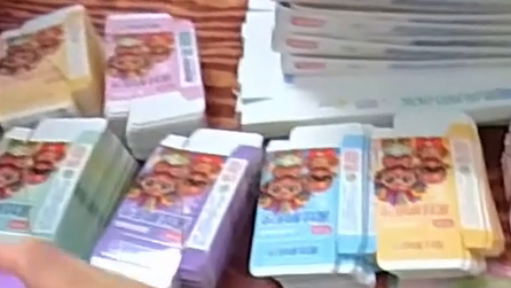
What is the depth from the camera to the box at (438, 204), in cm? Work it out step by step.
Edges: (438, 108), (438, 278)
Actual size parallel to the image plane ≈ 13.9 cm
Size in the image = 278 - 108 = 170 px
Focal length ≈ 700 px
Depth = focal length × actual size / size in the image = 700 × 13.9 / 170 = 57.2 cm
